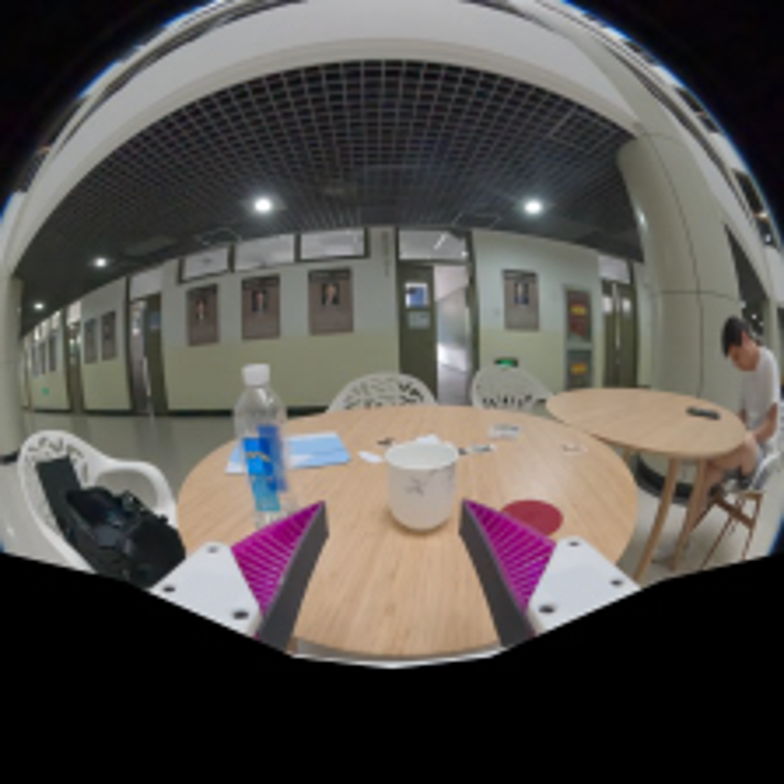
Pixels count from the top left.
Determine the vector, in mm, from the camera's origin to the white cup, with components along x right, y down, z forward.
(34, 110, 349)
